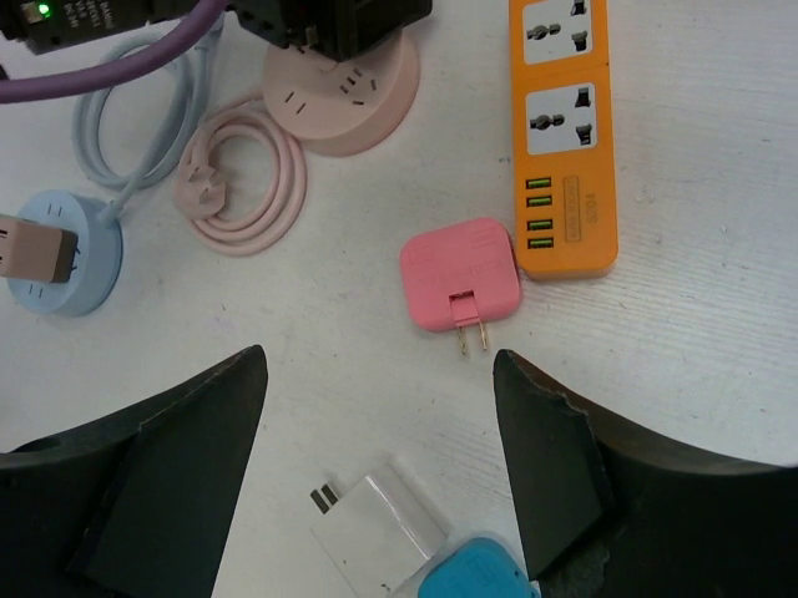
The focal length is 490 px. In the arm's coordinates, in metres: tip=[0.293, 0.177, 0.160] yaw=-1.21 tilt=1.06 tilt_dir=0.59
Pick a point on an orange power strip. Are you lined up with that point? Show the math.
Orange power strip: at (564, 148)
Going straight down, the gripper lands at: (481, 365)
Gap right in the image ≈ 0.052 m
Gap up in the image ≈ 0.109 m
Image right, in the arm's axes = (cos(yaw), sin(yaw)) = (cos(-1.21), sin(-1.21)) = (0.353, -0.936)
Image up, in the arm's axes = (-sin(yaw), cos(yaw)) = (0.936, 0.353)
Move = gap right · image right + gap up · image up = 0.052 · (0.353, -0.936) + 0.109 · (0.936, 0.353) = (0.120, -0.010) m
Goal = tip + move = (0.293, 0.177) + (0.120, -0.010) = (0.413, 0.167) m
Distance to move = √(0.120² + (-0.010)²) = 0.120 m
Lined up (within 0.02 m)? 0.120 ≥ 0.02, so no
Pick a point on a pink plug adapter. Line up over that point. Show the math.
Pink plug adapter: at (458, 268)
Going straight down, the gripper lands at: (481, 365)
Gap right in the image ≈ -0.009 m
Gap up in the image ≈ 0.054 m
Image right, in the arm's axes = (cos(yaw), sin(yaw)) = (cos(-1.21), sin(-1.21)) = (0.353, -0.936)
Image up, in the arm's axes = (-sin(yaw), cos(yaw)) = (0.936, 0.353)
Move = gap right · image right + gap up · image up = -0.009 · (0.353, -0.936) + 0.054 · (0.936, 0.353) = (0.047, 0.027) m
Goal = tip + move = (0.293, 0.177) + (0.047, 0.027) = (0.340, 0.204) m
Distance to move = √(0.047² + 0.027²) = 0.054 m
Lined up before the move (within 0.02 m)? 0.054 ≥ 0.02, so no
